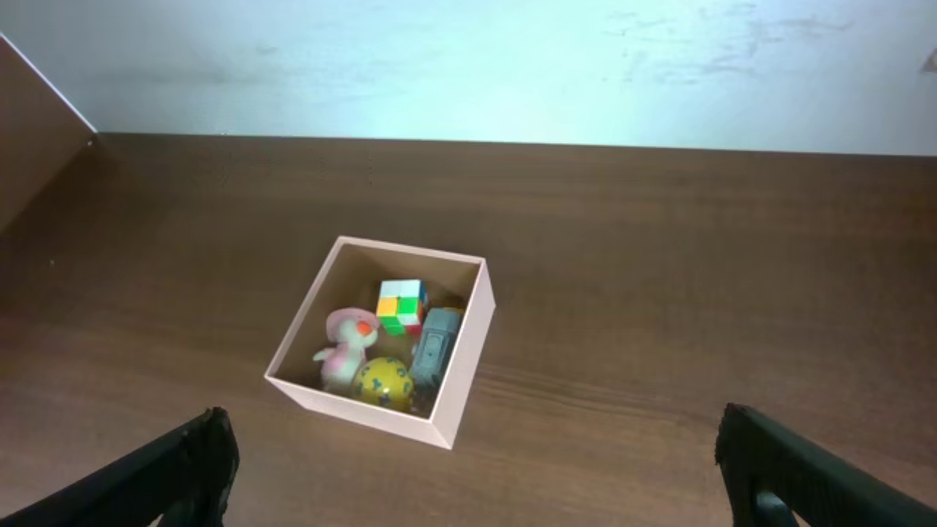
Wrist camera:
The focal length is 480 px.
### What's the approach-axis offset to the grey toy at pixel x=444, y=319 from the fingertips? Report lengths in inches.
14.8 inches

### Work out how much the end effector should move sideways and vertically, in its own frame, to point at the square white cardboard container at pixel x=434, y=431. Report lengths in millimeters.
left 31 millimeters, then down 263 millimeters

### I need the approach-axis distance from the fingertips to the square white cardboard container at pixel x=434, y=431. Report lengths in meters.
0.272 meters

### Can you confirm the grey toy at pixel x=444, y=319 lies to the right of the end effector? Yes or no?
no

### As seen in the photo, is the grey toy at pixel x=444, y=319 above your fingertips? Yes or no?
yes

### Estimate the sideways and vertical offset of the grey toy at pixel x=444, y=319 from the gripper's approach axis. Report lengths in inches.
left 1.0 inches, then down 8.0 inches

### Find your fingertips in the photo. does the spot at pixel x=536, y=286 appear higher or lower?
higher

